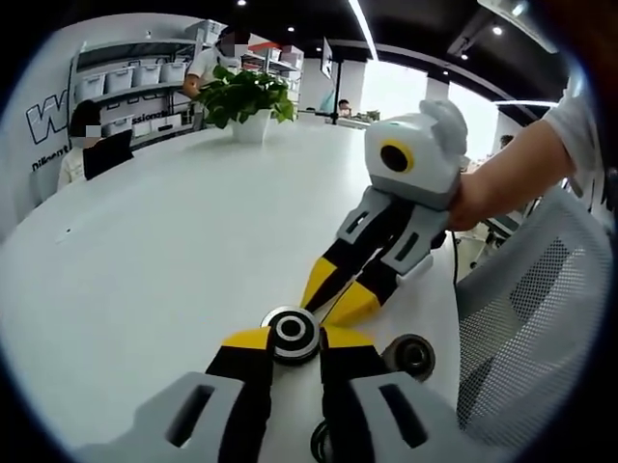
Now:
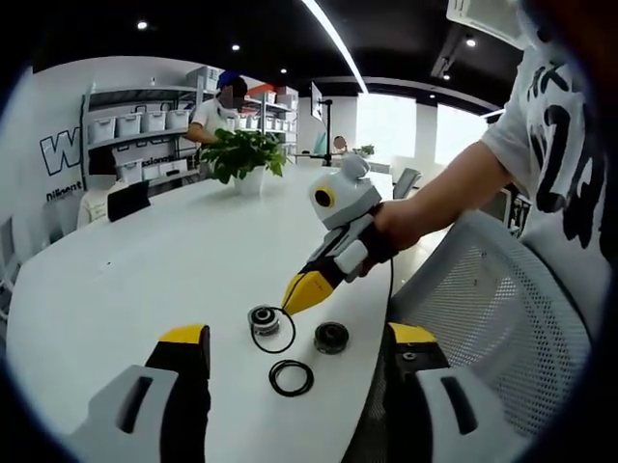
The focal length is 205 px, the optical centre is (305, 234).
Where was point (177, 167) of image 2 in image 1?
[170, 122]
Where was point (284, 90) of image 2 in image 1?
[289, 49]
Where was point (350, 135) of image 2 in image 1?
[354, 99]
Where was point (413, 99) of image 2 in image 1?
[425, 73]
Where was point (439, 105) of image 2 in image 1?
[451, 83]
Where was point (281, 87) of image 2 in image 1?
[286, 45]
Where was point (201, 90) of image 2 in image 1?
[200, 43]
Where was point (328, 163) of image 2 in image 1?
[334, 122]
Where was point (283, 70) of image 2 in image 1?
[290, 29]
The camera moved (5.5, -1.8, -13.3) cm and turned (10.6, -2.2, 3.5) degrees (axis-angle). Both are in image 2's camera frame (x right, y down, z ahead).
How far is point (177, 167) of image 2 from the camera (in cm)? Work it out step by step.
Same point in image 1: (170, 122)
Lens distortion: too large to triangulate
Estimated depth ≈ 218.6 cm
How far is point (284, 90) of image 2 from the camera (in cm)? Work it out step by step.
Same point in image 1: (289, 49)
Lens distortion: too large to triangulate
Estimated depth ≈ 391.4 cm
